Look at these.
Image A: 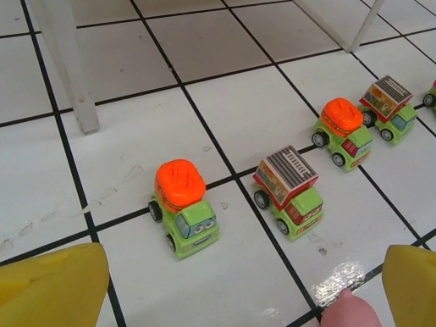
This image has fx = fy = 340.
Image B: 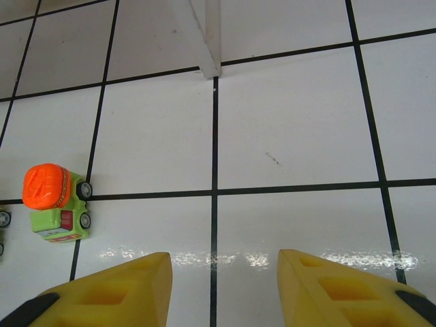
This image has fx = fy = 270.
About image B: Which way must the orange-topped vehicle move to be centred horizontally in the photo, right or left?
right

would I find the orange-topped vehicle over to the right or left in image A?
right

